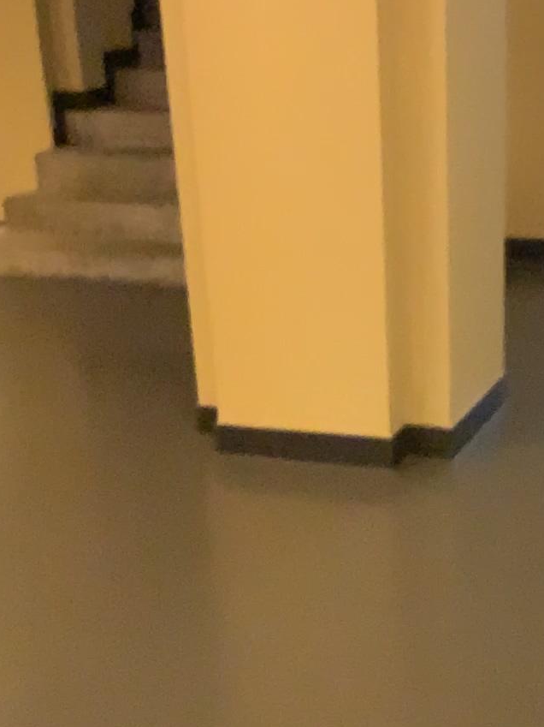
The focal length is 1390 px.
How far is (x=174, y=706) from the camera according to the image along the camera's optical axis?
8.82 feet

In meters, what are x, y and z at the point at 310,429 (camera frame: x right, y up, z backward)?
(0.11, -0.19, -3.95)

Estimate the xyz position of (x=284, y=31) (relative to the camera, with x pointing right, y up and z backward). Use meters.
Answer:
(0.04, 0.83, -3.63)

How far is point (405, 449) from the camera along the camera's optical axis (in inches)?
153

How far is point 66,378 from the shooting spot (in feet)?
16.0

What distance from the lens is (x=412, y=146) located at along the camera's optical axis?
3.69 metres

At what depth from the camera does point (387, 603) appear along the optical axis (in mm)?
3045

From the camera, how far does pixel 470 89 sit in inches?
151

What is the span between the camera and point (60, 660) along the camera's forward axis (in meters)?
2.89

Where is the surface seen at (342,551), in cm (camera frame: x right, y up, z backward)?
(17, -45, -332)

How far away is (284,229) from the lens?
3.78m

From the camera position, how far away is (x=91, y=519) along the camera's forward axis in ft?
11.9
